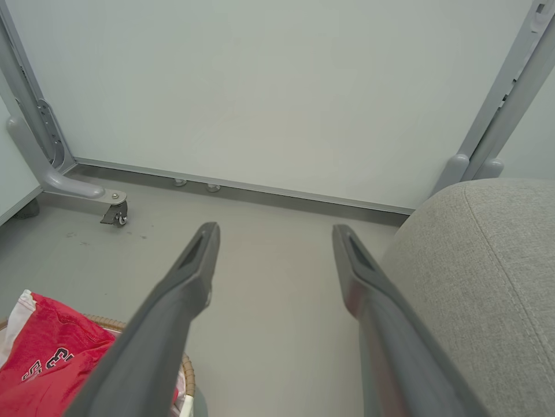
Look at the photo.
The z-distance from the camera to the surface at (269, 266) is 63.5cm.
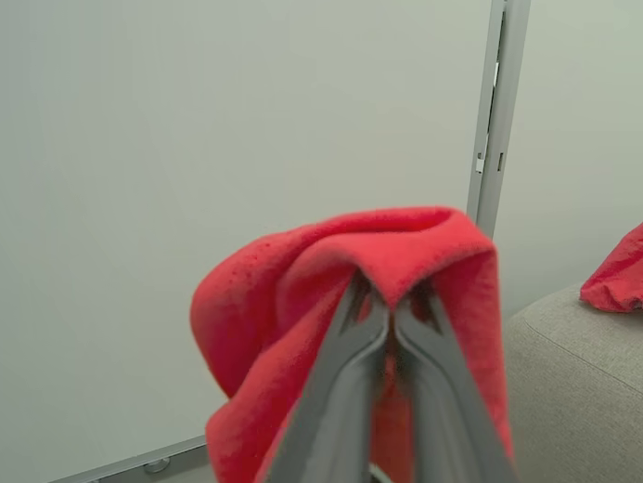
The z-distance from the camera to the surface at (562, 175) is 89.9cm.
